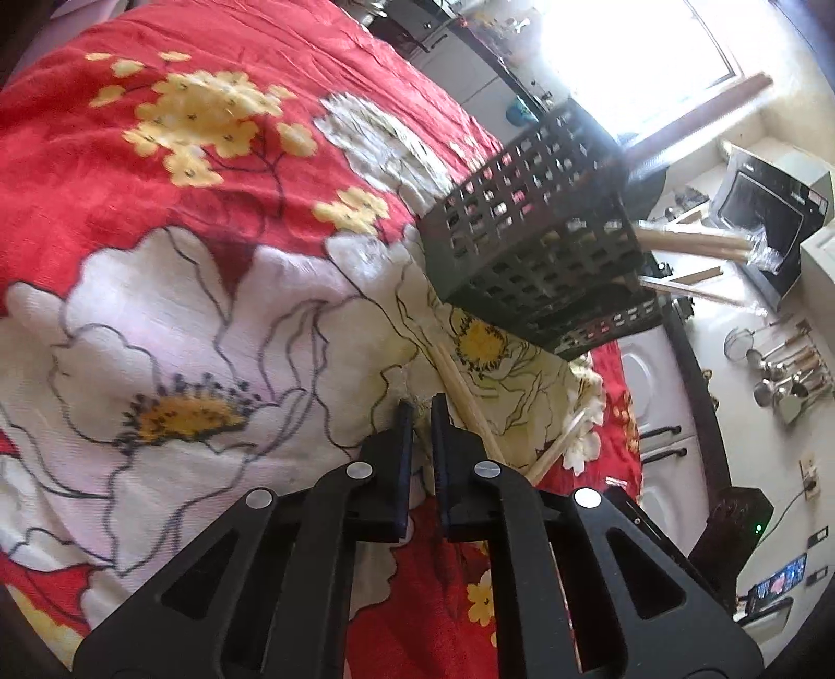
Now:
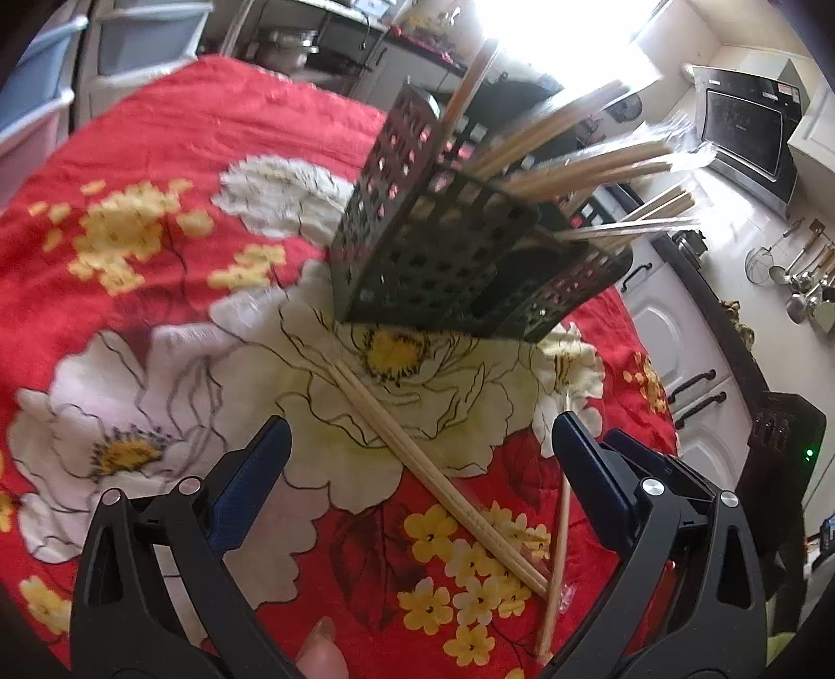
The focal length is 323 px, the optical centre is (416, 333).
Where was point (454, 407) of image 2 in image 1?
[521, 408]
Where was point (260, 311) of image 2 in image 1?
[379, 264]
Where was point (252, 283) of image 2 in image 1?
[361, 230]
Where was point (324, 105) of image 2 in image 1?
[402, 70]
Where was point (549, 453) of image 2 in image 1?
[568, 466]
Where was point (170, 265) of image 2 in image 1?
[258, 175]
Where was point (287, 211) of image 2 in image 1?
[389, 165]
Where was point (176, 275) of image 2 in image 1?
[269, 189]
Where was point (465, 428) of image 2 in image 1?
[525, 430]
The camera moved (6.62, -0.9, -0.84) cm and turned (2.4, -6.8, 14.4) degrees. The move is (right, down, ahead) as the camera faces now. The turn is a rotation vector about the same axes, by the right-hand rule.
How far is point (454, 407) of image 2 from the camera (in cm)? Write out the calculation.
Match in image 1: (521, 408)
Lens distortion: small
With the camera's turn undone = (521, 408) rotated by (-2.4, 6.8, -14.4) degrees = (585, 391)
Shift in x = 585 - 454 = 131 px
Pixels from centre = 585 - 416 = 169 px
Depth = (focal length * move right - pixels from centre * move ahead) / shift = (323 * 6.62 - 169 * (-0.84)) / 131 = (2138.26 - (-141.96)) / 131 = 2280.22 / 131 = 17.4 cm
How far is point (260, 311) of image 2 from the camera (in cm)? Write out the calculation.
Match in image 1: (379, 264)
Lens distortion: too large to triangulate
Estimated depth ≈ 13.7 cm
